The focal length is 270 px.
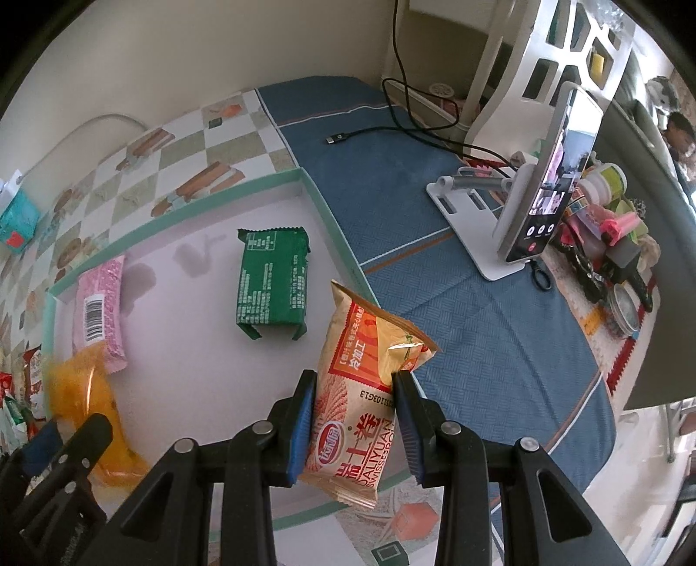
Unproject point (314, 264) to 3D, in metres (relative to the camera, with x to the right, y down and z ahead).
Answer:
(-0.028, -0.030, 0.191)

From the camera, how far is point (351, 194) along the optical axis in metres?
0.23

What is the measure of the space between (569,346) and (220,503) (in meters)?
0.32

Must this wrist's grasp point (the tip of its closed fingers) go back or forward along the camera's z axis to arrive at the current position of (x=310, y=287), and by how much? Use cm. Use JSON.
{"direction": "forward", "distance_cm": 5.5}

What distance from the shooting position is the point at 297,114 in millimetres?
276

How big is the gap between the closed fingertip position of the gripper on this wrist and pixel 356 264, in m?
0.07

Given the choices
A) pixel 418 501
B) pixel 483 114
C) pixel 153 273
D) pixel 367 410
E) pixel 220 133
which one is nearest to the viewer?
pixel 367 410

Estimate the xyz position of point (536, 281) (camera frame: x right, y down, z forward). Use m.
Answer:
(0.176, -0.024, 0.211)

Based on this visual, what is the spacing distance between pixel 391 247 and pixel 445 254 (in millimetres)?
47

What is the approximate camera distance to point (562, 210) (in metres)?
0.17

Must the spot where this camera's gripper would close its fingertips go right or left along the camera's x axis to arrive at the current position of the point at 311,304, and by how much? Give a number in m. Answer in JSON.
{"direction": "left", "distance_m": 0.029}

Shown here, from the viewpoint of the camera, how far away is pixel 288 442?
7.2 cm

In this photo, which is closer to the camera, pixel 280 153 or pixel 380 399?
pixel 380 399

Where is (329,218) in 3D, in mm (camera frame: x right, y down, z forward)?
(-16, -62, 181)

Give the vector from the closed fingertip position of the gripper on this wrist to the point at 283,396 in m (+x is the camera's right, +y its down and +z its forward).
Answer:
(-0.044, 0.019, 0.027)

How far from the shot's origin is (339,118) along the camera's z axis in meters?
0.28

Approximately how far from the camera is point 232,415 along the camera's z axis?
0.15 m

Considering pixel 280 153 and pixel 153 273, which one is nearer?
pixel 153 273

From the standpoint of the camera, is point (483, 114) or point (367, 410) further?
point (483, 114)

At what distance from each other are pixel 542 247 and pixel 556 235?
71mm

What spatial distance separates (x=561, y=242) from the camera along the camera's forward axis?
0.776 ft

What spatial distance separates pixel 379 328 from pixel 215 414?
0.12 m

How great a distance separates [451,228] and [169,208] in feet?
0.89

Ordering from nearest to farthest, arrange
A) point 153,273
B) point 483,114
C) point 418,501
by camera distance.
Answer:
point 418,501, point 153,273, point 483,114

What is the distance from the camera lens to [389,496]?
0.14m

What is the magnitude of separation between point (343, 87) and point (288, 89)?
0.09m

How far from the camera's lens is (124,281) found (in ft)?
0.56
